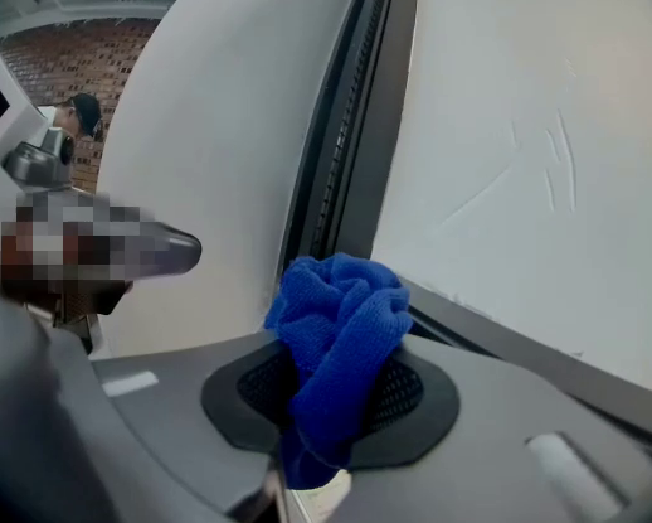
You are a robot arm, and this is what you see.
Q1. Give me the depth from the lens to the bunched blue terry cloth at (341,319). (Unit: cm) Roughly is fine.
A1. 8 cm

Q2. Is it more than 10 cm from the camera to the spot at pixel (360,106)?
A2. Yes

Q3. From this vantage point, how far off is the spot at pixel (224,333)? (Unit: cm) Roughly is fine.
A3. 30 cm

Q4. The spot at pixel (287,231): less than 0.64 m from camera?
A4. Yes

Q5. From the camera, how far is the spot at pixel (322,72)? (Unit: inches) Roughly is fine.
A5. 8 in

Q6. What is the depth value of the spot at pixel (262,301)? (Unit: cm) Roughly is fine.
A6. 30 cm

